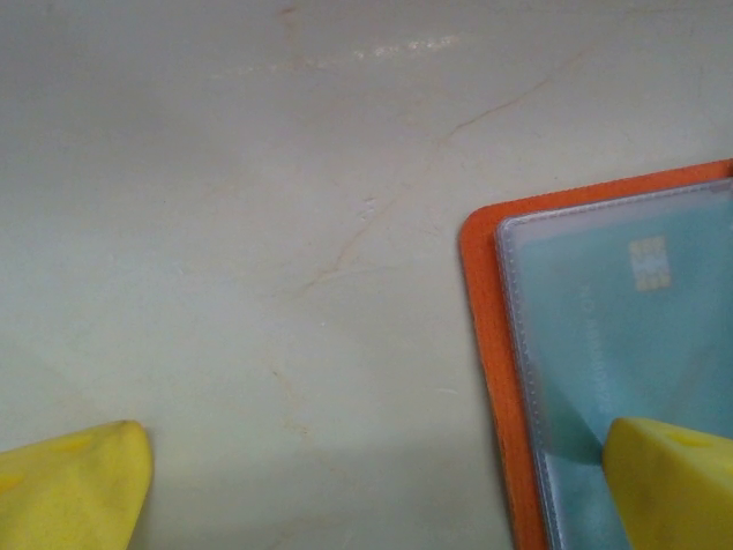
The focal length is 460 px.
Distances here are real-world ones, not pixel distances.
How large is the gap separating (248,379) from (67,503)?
0.120 feet

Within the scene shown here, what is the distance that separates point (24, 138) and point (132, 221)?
0.028 m

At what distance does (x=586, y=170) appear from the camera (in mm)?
102

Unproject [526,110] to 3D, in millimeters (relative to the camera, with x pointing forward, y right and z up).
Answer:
(101, 36, 37)

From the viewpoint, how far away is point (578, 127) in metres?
0.102

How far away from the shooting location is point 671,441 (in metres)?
0.078

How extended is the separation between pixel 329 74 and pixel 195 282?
0.175ft

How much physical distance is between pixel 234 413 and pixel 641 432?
0.080 meters

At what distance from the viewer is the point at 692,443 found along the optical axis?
78 millimetres

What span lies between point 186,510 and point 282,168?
0.075m

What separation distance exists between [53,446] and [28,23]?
0.086 meters

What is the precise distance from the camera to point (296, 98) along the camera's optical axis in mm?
98

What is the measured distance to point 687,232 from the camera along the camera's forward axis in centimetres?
9.9

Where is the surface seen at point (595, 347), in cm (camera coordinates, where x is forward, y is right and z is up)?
(9.7, 4.9, -1.6)

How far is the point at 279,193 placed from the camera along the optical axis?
98 mm

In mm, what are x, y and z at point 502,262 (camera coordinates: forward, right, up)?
(98, 30, 3)

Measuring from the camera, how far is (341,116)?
0.324 ft

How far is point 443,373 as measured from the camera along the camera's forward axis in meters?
0.099
